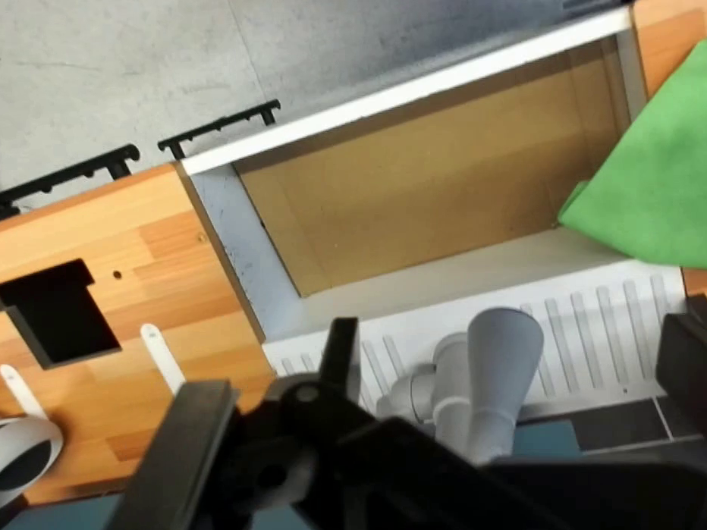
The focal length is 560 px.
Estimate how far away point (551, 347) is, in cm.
42.4
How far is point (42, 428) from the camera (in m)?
0.55
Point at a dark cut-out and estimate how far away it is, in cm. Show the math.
Pixel: (57, 315)
Edges: (36, 272), (65, 364)
Apparent span = √((65 − 36)² + (364 − 272)²) = 96 px
Physical span ≈ 9.3 cm
Distance = focal length × physical span / apparent span = 560 × 9.3 / 96 = 54.2 cm
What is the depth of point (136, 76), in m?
1.01
